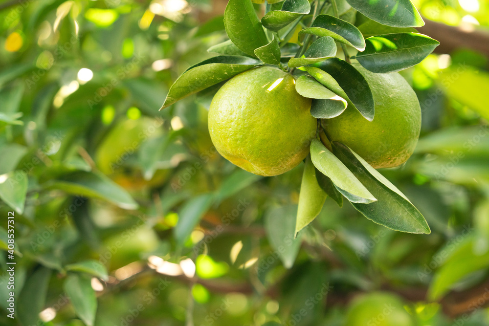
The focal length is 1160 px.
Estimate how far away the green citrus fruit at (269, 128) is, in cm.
64.9
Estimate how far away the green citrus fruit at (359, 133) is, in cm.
65.9
